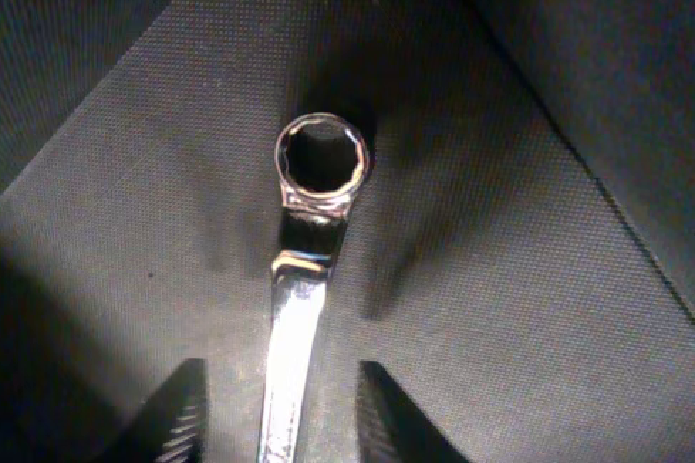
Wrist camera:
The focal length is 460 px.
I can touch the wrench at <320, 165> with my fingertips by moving 0.3 inches to the right, 1.6 inches up and 0.7 inches forward.
